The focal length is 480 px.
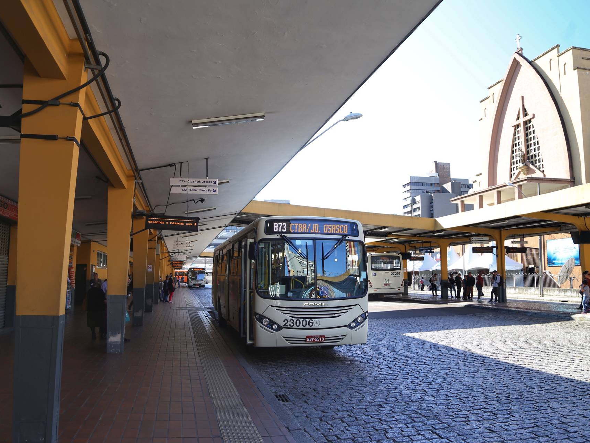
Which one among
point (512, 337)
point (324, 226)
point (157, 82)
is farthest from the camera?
point (512, 337)

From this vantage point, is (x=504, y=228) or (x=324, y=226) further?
(x=504, y=228)

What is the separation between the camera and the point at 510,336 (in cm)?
1328

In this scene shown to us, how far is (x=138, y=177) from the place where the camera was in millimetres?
11096

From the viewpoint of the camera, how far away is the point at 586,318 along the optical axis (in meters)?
17.4

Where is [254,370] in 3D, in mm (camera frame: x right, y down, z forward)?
(-741, 2740, 8895)

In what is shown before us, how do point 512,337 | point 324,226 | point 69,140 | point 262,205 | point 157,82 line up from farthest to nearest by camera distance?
point 262,205
point 512,337
point 324,226
point 157,82
point 69,140

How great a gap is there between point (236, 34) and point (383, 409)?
197 inches

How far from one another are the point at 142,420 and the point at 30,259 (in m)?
2.27

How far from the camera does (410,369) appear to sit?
8.78 m

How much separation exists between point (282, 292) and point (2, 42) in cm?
632

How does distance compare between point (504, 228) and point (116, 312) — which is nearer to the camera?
point (116, 312)

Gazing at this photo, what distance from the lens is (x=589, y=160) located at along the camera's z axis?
39566 millimetres

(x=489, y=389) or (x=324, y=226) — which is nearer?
(x=489, y=389)

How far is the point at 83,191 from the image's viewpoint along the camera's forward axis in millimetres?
13310

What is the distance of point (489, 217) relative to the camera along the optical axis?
78.9 ft

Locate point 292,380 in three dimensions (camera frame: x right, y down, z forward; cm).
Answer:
(-3, 268, 813)

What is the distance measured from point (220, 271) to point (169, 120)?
9157 mm

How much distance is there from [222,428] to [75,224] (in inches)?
631

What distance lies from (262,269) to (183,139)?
3.01 metres

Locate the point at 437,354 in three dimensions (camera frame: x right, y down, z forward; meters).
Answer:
(3.08, 2.86, 10.39)

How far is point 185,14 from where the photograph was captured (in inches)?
201

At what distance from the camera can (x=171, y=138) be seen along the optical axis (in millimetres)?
9264
